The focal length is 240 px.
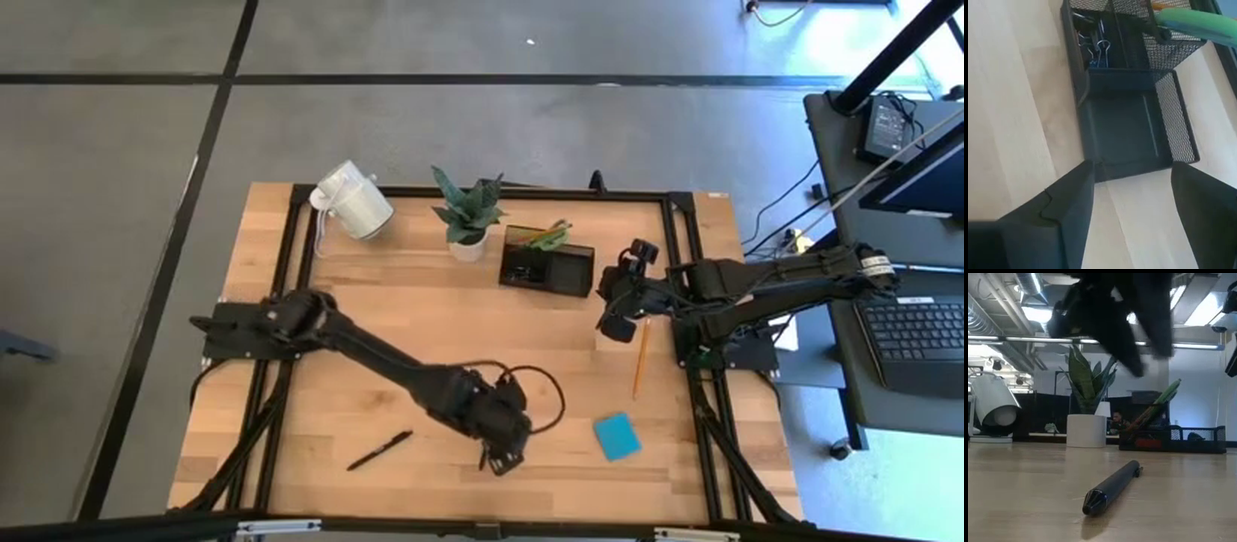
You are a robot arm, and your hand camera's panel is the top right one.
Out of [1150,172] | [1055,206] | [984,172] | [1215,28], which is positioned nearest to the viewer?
[1055,206]

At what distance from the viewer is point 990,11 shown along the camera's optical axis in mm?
260

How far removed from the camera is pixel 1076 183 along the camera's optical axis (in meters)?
0.080

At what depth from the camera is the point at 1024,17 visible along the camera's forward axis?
10.67 inches

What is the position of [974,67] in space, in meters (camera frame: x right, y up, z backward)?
(-0.124, 0.065, -0.240)

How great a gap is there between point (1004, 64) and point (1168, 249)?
260mm

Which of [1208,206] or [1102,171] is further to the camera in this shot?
[1102,171]

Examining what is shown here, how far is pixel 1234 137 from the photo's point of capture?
33.2 cm

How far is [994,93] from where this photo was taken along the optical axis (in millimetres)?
240

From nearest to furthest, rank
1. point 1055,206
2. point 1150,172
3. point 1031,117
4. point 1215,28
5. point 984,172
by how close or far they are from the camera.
point 1055,206, point 1215,28, point 984,172, point 1031,117, point 1150,172

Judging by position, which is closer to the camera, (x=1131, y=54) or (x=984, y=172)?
(x=984, y=172)

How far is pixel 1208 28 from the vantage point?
178 mm

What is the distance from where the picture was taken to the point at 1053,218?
61 mm

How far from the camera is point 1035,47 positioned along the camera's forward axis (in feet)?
0.873

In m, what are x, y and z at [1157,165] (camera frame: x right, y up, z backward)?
(0.064, -0.036, -0.277)

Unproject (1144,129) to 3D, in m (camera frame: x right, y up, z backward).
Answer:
(0.049, 0.006, -0.284)

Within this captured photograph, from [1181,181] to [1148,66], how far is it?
199mm

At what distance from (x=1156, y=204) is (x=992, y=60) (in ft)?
0.753

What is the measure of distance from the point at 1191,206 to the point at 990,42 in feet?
0.829

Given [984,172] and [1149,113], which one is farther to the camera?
[1149,113]

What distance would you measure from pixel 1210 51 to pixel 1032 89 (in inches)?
10.70

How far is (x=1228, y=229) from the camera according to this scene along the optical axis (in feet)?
0.210

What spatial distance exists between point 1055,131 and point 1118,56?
0.109 meters
